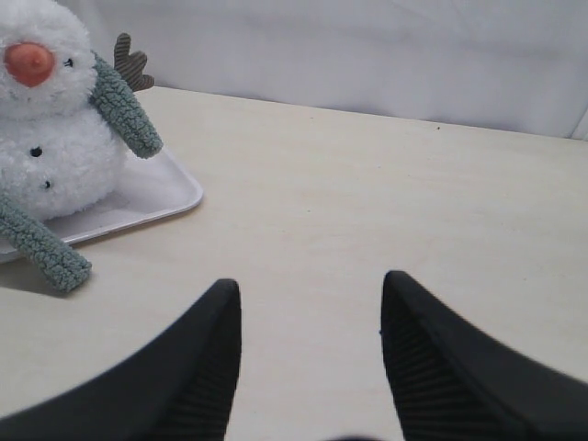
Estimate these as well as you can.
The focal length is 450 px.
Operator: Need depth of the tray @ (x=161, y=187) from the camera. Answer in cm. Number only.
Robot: 47.4
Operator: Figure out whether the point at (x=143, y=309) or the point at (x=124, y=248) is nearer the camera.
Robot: point at (x=143, y=309)
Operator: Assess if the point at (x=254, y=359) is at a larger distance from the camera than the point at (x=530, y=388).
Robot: Yes
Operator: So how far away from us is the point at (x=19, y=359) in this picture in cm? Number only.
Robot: 29.8
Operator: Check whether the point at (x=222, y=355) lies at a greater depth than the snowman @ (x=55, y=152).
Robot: No
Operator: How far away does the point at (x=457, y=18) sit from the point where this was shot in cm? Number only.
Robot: 61.3
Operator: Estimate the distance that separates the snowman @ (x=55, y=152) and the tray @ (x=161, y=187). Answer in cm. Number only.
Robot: 12.6
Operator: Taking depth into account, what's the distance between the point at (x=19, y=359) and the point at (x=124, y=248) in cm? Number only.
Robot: 11.9
